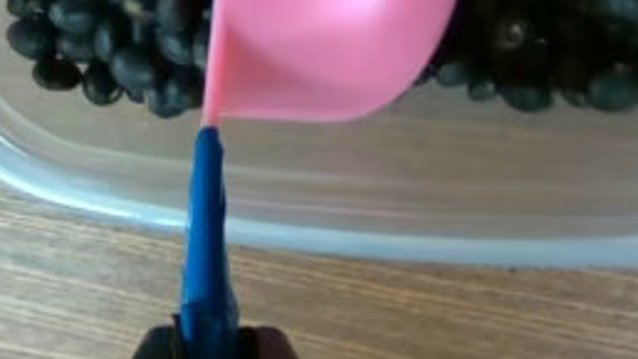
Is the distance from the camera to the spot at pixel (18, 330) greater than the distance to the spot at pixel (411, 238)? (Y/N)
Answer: Y
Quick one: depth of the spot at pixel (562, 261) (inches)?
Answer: Roughly 5.0 inches.
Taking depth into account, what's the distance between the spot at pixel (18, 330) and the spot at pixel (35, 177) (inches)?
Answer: I'd say 5.5 inches.
